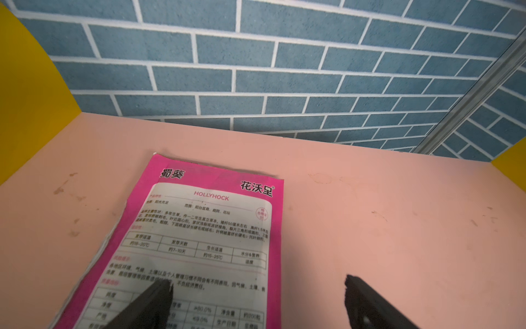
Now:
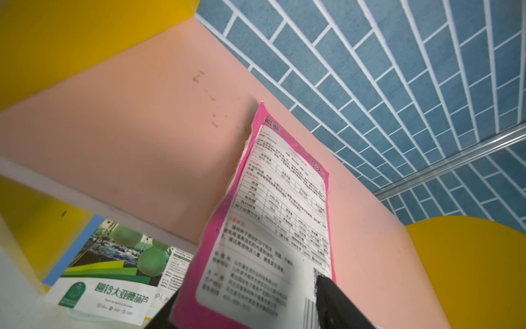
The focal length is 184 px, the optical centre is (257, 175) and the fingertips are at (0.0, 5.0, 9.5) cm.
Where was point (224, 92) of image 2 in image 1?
[102, 176]
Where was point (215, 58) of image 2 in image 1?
[101, 139]
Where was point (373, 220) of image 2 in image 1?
[400, 199]
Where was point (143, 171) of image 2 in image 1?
out of view
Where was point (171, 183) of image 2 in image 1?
out of view
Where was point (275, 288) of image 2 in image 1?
out of view
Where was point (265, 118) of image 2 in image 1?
[162, 171]
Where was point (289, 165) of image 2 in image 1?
[188, 222]
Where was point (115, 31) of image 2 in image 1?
out of view
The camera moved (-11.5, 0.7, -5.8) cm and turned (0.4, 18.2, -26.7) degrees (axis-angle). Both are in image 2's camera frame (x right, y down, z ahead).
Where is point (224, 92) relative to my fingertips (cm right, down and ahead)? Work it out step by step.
Same point in image 1: (102, 176)
Lens distortion: small
With the camera's turn undone = (102, 176) rotated by (-0.4, -18.2, 26.7) degrees = (-11, 61)
Parallax in x = -11 - 224 = -235 px
Pixels from centre = -11 - 257 = -268 px
Depth = (focal length * move right - pixels from centre * move ahead) / parallax = (184 * (-11.5) - (-268) * (-5.8)) / (-235) = (-2116 - 1554.4) / (-235) = -3670.4 / (-235) = 15.6 cm
Right of the camera: about -2.8 cm
Down from the camera: about -6.6 cm
Offset = (right, down, depth) - fingertips = (-2.8, -6.6, 15.6) - (0.0, 5.0, 9.5) = (-2.8, -11.6, 6.1) cm
Is that point where the fingertips would close? no
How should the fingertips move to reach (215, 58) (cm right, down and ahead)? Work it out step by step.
Same point in image 1: (101, 139)
Lens distortion: small
With the camera's turn undone = (101, 139) rotated by (-0.4, -18.2, 26.7) degrees = (16, 16)
Parallax in x = 16 - 215 = -199 px
Pixels from centre = 16 - 257 = -241 px
Depth = (focal length * move right - pixels from centre * move ahead) / parallax = (184 * (-11.5) - (-241) * (-5.8)) / (-199) = (-2116 - 1397.8) / (-199) = -3513.8 / (-199) = 17.7 cm
Right of the camera: about -4.0 cm
Down from the camera: about -10.6 cm
Offset = (right, down, depth) - fingertips = (-4.0, -10.6, 17.7) - (0.0, 5.0, 9.5) = (-4.0, -15.6, 8.2) cm
Is that point where the fingertips would close? no
